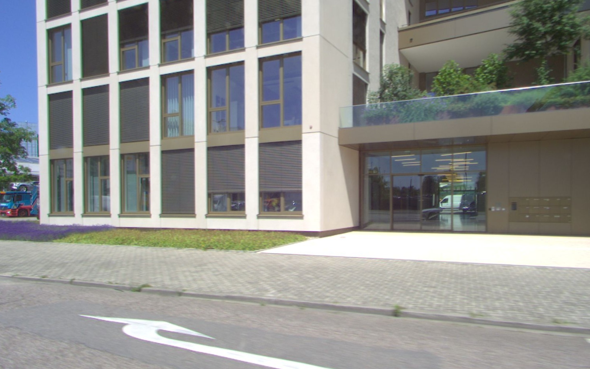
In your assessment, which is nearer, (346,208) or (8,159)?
(346,208)

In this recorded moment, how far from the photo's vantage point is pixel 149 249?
1250cm

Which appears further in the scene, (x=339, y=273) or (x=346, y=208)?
(x=346, y=208)

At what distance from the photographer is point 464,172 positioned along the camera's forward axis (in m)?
17.4

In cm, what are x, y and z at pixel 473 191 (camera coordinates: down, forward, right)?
(30, 1717, 799)

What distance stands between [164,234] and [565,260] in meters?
12.6

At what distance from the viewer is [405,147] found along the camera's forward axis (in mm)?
18380

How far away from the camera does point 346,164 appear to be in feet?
58.4

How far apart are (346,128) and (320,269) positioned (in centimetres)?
937

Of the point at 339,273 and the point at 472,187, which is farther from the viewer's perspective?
the point at 472,187

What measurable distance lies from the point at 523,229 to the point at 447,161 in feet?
13.8

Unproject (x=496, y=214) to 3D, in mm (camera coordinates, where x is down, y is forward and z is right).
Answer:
(1258, 16594, 8758)

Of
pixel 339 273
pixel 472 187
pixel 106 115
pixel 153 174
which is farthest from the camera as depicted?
pixel 106 115

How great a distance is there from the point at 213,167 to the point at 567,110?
46.5ft

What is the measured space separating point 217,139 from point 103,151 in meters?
7.22

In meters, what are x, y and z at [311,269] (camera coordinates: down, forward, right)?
(1.91, 8.86, 0.38)

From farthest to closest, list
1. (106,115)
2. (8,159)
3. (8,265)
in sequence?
1. (8,159)
2. (106,115)
3. (8,265)

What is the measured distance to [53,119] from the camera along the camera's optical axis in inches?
881

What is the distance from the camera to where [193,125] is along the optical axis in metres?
18.8

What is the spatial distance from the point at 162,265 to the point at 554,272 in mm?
9099

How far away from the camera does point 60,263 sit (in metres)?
10.4

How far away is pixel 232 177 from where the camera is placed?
1739 cm

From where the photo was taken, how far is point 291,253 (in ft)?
37.1
